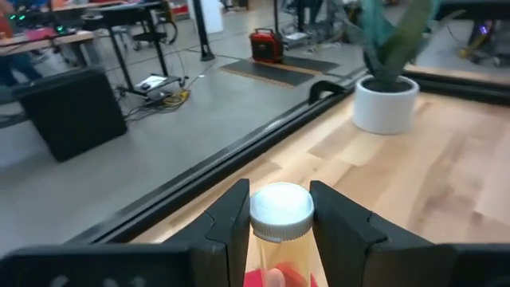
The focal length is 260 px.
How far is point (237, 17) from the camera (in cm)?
532.3
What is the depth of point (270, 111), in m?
2.423
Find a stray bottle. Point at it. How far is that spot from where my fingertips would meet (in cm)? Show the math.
Where the fingertips would meet: at (281, 191), depth ≈ 11.0 cm
Stray bottle: at (280, 202), depth ≈ 9.7 cm
Forward = object depth - fingertip depth = 9.7 - 11.0 = -1.3 cm
Right of the fingertips ≈ -0.1 cm
Down from the fingertips ≈ 0.2 cm
Distance = √(forward² + right² + down²) = √((-1.3)² + (-0.1)² + 0.2²) = 1.3 cm
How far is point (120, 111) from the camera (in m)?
2.243
